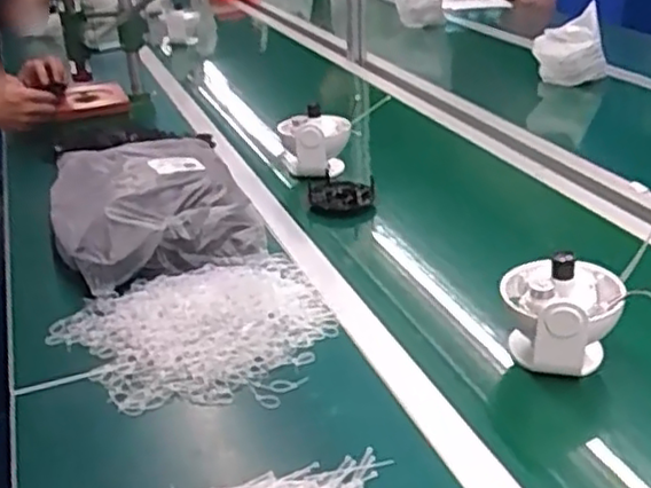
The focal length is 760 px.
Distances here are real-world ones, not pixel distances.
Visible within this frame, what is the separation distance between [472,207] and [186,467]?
3.056 ft

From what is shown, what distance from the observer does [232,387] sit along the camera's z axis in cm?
77.1

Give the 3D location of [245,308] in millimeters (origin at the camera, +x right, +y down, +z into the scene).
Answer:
(-91, 74, 869)

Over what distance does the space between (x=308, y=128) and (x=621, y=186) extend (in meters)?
0.513

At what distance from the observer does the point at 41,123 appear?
4.884 feet

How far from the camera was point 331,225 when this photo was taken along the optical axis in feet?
3.791

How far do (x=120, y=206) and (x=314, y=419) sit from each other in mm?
426

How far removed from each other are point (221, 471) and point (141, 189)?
0.507m

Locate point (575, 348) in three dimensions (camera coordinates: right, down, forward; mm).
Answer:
(240, 100, 725)

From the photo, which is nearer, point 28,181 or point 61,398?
point 61,398

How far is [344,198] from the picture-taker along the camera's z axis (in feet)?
3.800

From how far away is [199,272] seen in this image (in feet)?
3.192

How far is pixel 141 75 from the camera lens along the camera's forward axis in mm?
1776

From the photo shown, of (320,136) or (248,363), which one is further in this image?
(320,136)

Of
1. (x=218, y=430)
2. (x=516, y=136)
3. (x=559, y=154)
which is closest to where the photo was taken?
(x=218, y=430)

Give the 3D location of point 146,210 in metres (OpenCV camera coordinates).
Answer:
(-0.232, -0.044, 0.989)

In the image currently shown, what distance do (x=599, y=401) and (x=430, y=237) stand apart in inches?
32.16

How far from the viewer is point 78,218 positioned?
3.307 ft

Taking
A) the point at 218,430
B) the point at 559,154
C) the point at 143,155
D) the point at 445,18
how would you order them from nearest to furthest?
1. the point at 218,430
2. the point at 143,155
3. the point at 559,154
4. the point at 445,18

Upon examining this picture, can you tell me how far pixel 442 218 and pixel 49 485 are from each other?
39.76 inches

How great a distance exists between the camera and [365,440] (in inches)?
26.80

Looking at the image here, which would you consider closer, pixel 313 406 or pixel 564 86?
pixel 313 406

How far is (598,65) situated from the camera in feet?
5.650
